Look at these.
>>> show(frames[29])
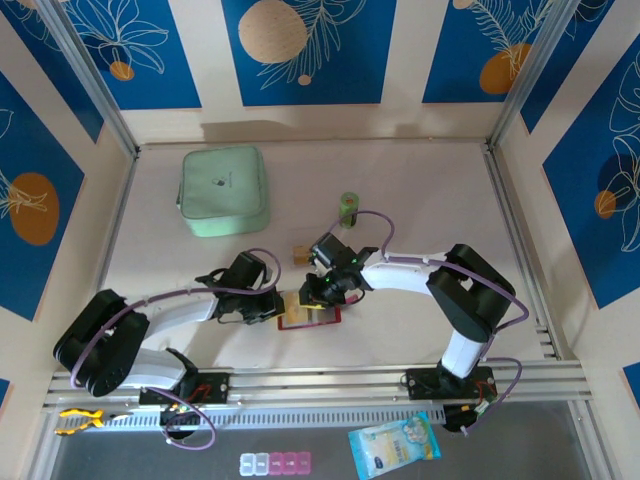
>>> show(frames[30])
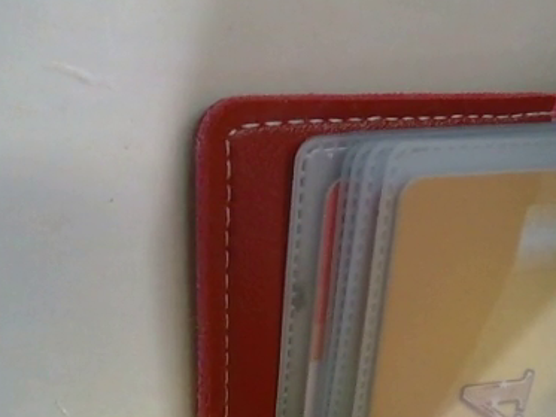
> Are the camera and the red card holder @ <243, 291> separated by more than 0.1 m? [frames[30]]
no
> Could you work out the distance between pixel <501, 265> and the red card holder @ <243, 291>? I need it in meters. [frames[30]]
0.044 m
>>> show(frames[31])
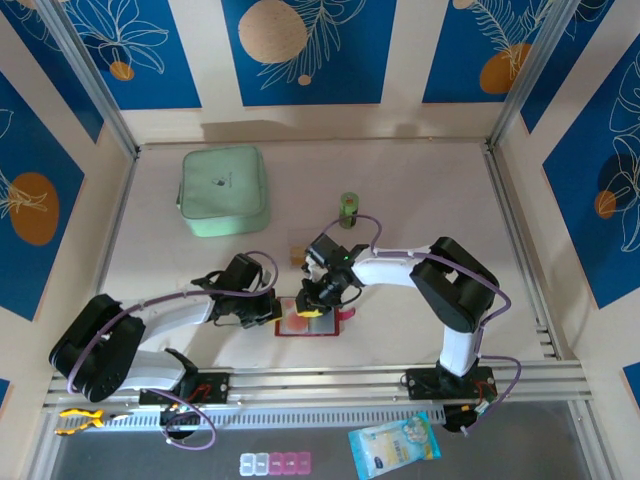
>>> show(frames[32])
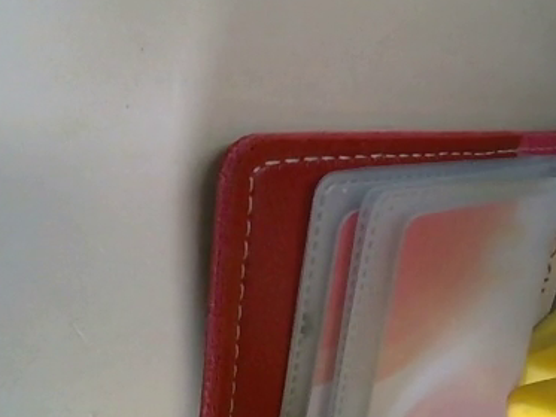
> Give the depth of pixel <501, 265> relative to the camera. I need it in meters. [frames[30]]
0.092 m
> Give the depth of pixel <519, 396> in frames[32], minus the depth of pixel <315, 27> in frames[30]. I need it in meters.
0.028 m
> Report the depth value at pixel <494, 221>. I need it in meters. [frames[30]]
0.089 m
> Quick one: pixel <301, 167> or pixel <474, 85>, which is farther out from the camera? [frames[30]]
pixel <474, 85>
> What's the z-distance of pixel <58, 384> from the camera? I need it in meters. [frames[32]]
0.069 m
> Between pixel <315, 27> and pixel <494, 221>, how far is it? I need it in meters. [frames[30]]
0.040 m
